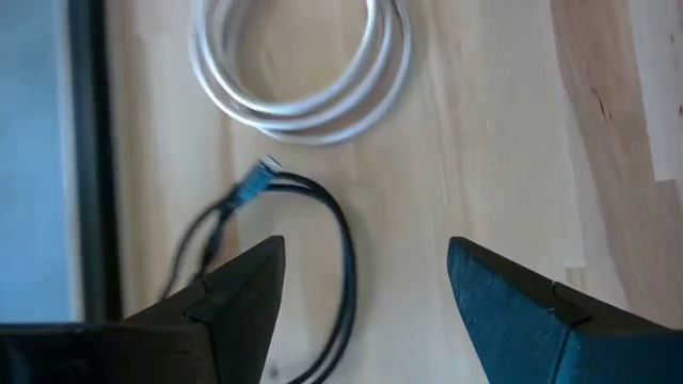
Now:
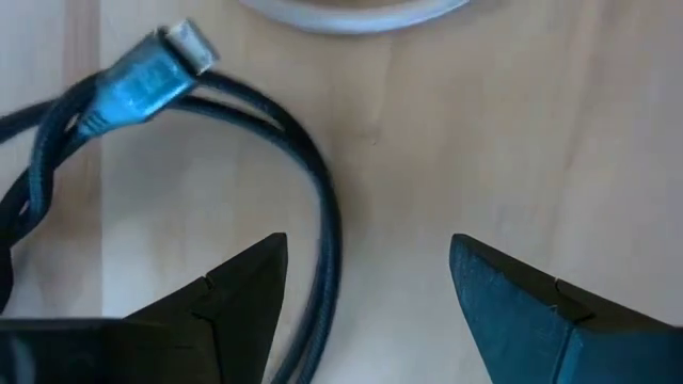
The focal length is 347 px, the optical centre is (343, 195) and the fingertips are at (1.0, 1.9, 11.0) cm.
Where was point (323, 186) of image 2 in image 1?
[339, 216]
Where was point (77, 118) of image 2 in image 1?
[234, 202]
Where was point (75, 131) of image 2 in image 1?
[229, 207]
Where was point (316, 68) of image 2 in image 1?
[324, 160]
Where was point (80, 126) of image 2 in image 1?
[231, 204]
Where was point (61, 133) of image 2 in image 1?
[228, 209]
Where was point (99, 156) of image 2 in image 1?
[238, 222]
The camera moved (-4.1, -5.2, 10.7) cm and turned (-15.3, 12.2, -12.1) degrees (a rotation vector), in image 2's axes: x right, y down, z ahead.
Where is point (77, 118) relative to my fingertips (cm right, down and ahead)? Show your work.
In image 1: (234, 202)
Lens distortion: small
With the camera's turn undone = (234, 202) rotated by (15.3, -12.2, 12.1) degrees = (151, 68)
Parallax in x = 151 − 77 = 74 px
Pixels from centre = 151 − 343 = -192 px
Depth = (focal length × move right − pixels from centre × move ahead) ÷ parallax = (347 × (-4.1) − (-192) × 10.7) ÷ 74 = (-1422.7 − (-2054.4)) ÷ 74 = 631.7 ÷ 74 = 8.5 cm
Right of the camera = (x − centre x) × depth ÷ focal length = (77 − 343) × 8.5 ÷ 347 = -6.5 cm
Down from the camera = (y − centre y) × depth ÷ focal length = (118 − 195) × 8.5 ÷ 347 = -1.9 cm
Offset = (right, down, depth) − fingertips = (-6.5, -1.9, 8.5) − (1.0, 1.9, 11.0) = (-7.5, -3.8, -2.5) cm
Between the fingers? no
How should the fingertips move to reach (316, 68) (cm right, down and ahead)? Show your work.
In image 1: (324, 160)
Lens distortion: small
With the camera's turn undone = (324, 160) rotated by (15.3, -12.2, 12.1) degrees = (263, 47)
Parallax in x = 263 − 316 = -53 px
Pixels from centre = 263 − 343 = -80 px
Depth = (focal length × move right − pixels from centre × move ahead) ÷ parallax = (347 × (-4.1) − (-80) × 10.7) ÷ (-53) = (-1422.7 − (-856)) ÷ (-53) = -566.7 ÷ (-53) = 10.7 cm
Right of the camera = (x − centre x) × depth ÷ focal length = (316 − 343) × 10.7 ÷ 347 = -0.8 cm
Down from the camera = (y − centre y) × depth ÷ focal length = (68 − 195) × 10.7 ÷ 347 = -3.9 cm
Offset = (right, down, depth) − fingertips = (-0.8, -3.9, 10.7) − (1.0, 1.9, 11.0) = (-1.8, -5.8, -0.3) cm
Between the fingers? no
